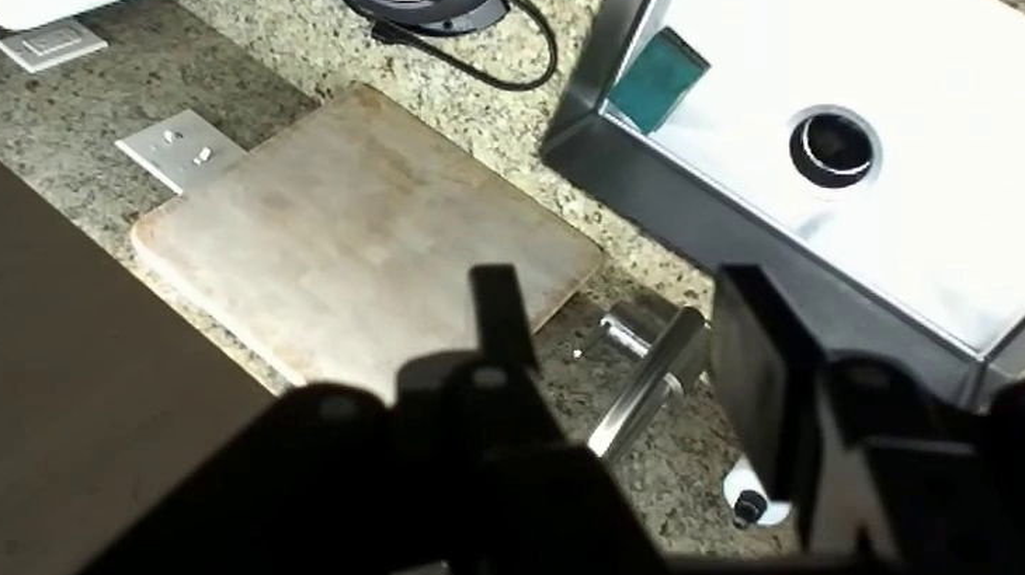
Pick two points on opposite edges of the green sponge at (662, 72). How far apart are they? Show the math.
Physical span ≈ 10.8 cm
Opposite edges: (626, 117), (686, 45)
Apparent span = √((686 - 626)² + (117 - 45)²) = 94 px
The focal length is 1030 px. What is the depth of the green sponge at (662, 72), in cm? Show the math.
Depth = focal length × physical span / apparent span = 1030 × 10.8 / 94 = 118.3 cm
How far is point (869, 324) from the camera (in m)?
1.12
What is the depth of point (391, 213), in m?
1.14
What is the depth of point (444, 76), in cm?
119.6
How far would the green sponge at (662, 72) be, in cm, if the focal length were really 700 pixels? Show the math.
Depth = focal length × physical span / apparent span = 700 × 10.8 / 94 = 80.4 cm
